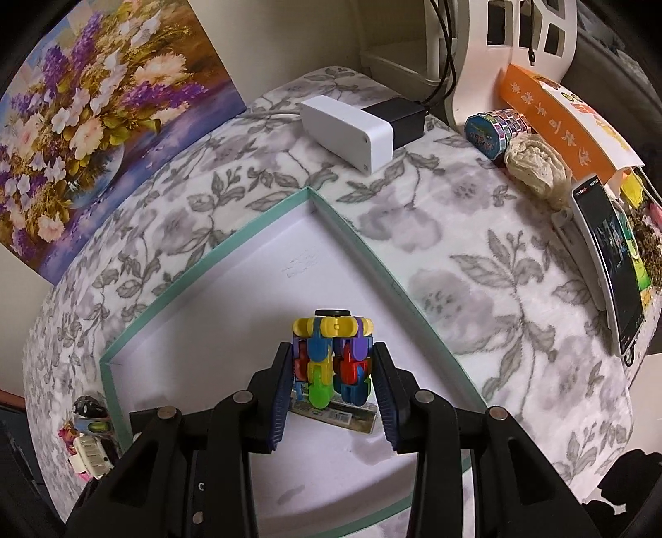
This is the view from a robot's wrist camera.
Question: What's the straight distance from the multicoloured block toy located at (331,356) over to the white box located at (348,133) in metres? Format: JSON
Answer: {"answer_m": 0.193}

Question: Depth reading at the white box located at (348,133) in metres? Format: JSON
Answer: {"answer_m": 0.200}

Question: Identify the one closer to the camera: the point at (159,250) or the multicoloured block toy located at (331,356). Format: JSON
Answer: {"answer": "multicoloured block toy located at (331,356)"}

Question: Compute the depth of the point at (394,267) in camera coordinates. Answer in metres. Format: JSON
Answer: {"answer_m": 0.191}

Question: Measure the point at (159,250) to the point at (185,265), straight line. Answer in metres. Format: JSON
Answer: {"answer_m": 0.059}

Question: i need the depth for the point at (185,265)
Answer in metres. Format: JSON
Answer: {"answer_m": 0.234}

Question: Q: distance between the point at (474,450) and the point at (479,247) in metres? Format: JSON
Answer: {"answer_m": 0.165}

